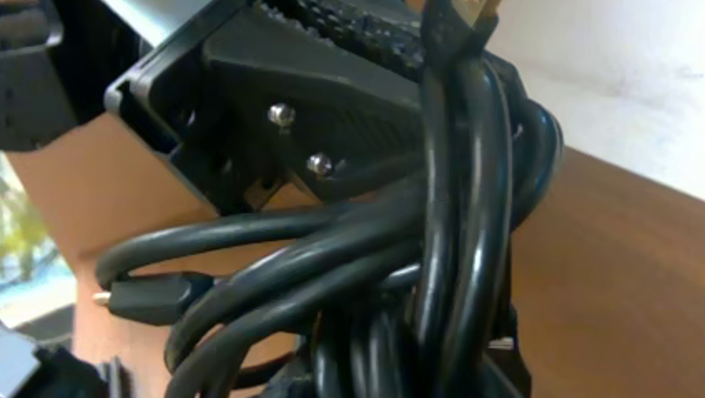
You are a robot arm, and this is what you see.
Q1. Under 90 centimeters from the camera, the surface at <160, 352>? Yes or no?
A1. Yes.

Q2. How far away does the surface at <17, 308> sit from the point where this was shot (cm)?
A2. About 233.0 centimeters.

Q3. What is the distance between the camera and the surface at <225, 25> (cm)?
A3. About 15.0 centimeters.

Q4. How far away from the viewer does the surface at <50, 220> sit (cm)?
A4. About 92.1 centimeters.

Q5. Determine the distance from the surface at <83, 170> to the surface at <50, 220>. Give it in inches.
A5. About 3.9 inches.

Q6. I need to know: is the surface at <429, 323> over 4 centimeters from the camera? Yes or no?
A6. Yes.

